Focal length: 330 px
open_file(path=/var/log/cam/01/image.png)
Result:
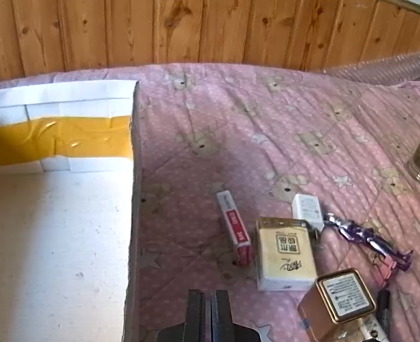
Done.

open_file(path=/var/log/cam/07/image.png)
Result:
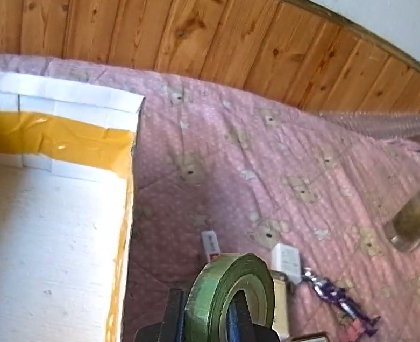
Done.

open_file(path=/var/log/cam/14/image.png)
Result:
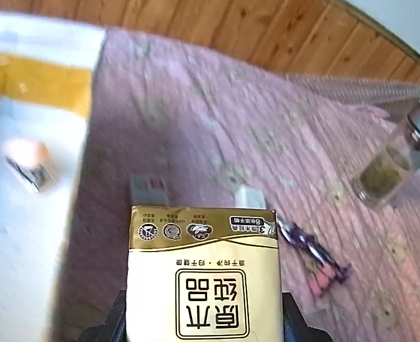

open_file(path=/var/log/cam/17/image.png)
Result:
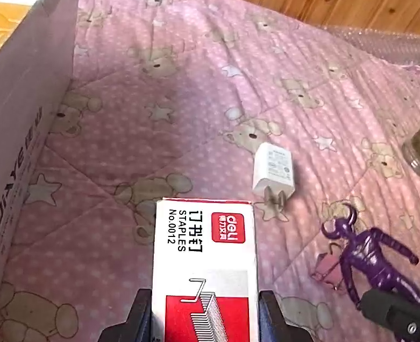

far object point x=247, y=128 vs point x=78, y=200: Point x=247, y=128
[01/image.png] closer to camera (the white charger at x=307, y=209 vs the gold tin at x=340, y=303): The gold tin
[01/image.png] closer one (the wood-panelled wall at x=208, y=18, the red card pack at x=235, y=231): The red card pack
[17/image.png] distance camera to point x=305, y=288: 22.2 cm
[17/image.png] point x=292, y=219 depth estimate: 25.9 cm
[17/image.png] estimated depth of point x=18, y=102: 14.8 cm
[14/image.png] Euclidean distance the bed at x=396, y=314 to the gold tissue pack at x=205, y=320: 37.2 cm
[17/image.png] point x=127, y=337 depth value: 8.3 cm
